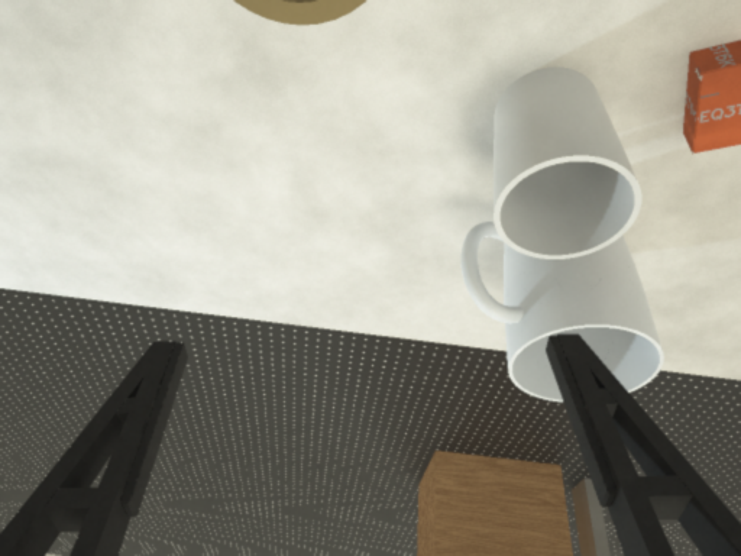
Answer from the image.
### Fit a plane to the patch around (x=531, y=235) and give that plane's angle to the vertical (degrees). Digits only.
3

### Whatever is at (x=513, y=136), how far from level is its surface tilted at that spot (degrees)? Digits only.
86

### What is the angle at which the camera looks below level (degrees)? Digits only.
40

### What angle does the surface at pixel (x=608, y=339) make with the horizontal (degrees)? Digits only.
89

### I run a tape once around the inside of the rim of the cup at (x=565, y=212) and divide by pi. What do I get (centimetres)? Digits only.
6.3

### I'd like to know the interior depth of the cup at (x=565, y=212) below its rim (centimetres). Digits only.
7.6

